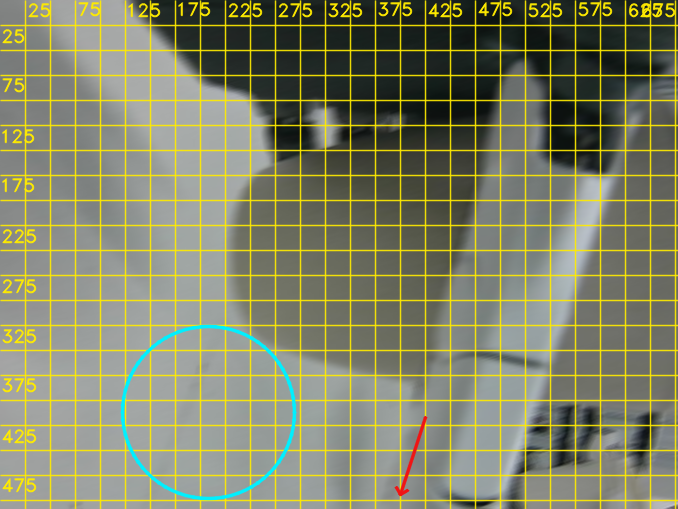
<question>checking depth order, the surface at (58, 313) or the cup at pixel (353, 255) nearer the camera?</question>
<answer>The cup at pixel (353, 255)</answer>
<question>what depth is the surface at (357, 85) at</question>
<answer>~9.2 centimeters</answer>
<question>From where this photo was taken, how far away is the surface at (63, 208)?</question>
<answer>~27.4 centimeters</answer>
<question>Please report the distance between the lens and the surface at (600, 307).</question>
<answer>~9.6 centimeters</answer>
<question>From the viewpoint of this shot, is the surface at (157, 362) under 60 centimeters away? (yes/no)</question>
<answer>Yes</answer>
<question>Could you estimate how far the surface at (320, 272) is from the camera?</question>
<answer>~12.0 centimeters</answer>
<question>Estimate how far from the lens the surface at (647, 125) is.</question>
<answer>~9.6 centimeters</answer>
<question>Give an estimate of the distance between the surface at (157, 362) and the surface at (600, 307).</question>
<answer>~31.0 centimeters</answer>
